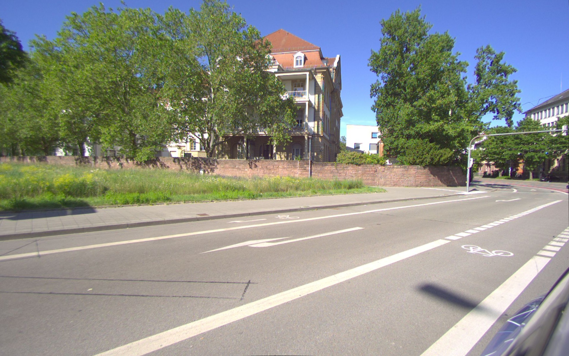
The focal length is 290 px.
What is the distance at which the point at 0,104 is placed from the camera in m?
37.8

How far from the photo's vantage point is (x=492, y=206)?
48.6 ft

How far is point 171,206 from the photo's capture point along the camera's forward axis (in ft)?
36.3

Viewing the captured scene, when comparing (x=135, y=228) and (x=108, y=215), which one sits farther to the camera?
(x=108, y=215)

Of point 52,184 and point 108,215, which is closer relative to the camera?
point 108,215

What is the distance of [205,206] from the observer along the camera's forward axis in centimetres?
1120

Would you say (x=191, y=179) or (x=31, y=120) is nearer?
(x=191, y=179)

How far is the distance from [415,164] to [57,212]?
102 ft

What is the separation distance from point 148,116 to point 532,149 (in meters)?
87.9

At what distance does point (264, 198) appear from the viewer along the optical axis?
47.5 ft

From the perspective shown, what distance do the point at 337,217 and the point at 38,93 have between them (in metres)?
39.5

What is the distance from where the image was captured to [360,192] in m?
19.6

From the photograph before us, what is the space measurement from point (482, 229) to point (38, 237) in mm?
11316

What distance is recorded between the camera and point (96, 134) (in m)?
35.9

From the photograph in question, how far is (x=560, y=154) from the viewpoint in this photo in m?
63.8

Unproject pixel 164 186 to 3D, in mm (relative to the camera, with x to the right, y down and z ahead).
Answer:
(-5444, 548, 13778)

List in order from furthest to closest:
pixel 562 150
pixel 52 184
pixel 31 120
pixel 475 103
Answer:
1. pixel 562 150
2. pixel 31 120
3. pixel 475 103
4. pixel 52 184

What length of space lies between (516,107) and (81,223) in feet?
125

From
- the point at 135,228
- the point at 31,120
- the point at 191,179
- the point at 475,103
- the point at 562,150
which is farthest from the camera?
the point at 562,150

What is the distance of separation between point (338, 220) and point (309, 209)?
2.86 metres

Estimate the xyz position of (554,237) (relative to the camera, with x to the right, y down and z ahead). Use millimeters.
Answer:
(6790, 1496, 7297)

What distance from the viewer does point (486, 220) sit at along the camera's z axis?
33.0 ft

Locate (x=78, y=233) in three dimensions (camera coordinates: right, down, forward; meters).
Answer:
(-4.85, 1.36, 7.08)
